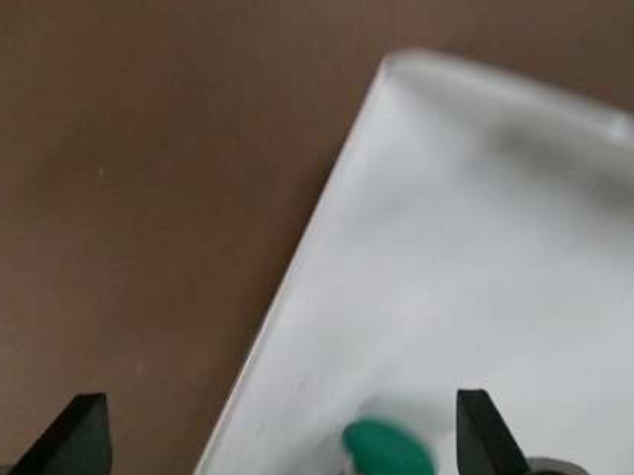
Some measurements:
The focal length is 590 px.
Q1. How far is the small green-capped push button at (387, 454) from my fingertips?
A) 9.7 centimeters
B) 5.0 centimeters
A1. A) 9.7 centimeters

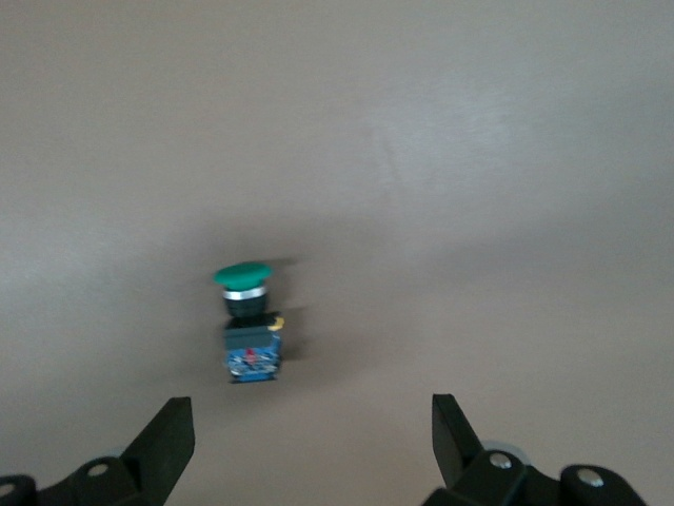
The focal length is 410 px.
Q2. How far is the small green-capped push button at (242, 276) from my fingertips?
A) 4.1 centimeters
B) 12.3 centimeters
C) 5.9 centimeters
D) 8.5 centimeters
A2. B) 12.3 centimeters

